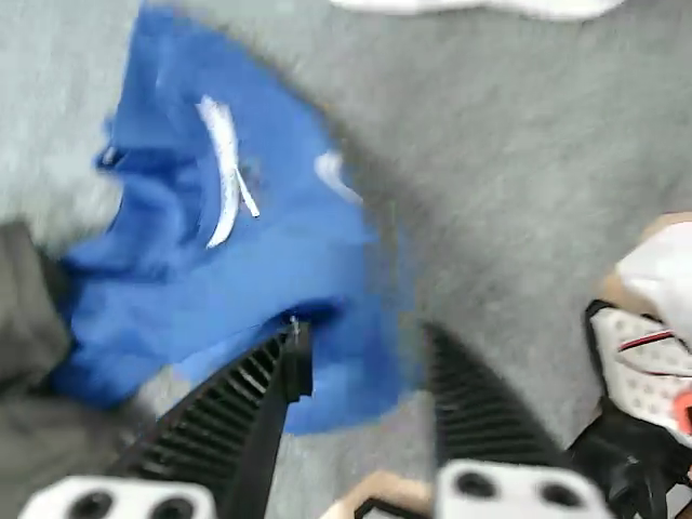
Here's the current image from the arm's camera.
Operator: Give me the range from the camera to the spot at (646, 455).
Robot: Approximately 0.252 metres
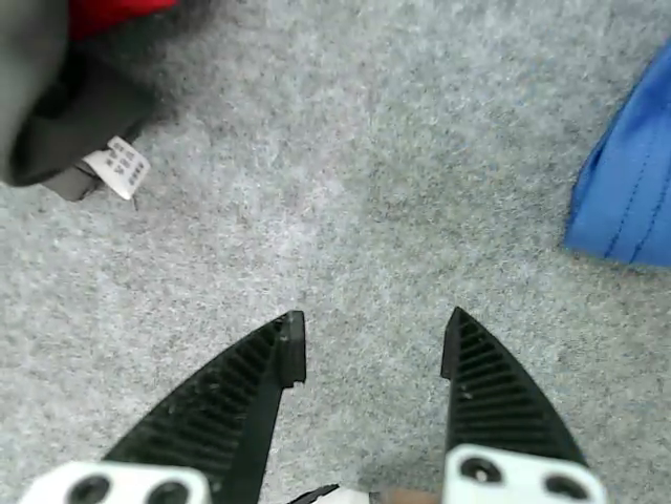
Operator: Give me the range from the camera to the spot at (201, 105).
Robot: Approximately 0.154 metres
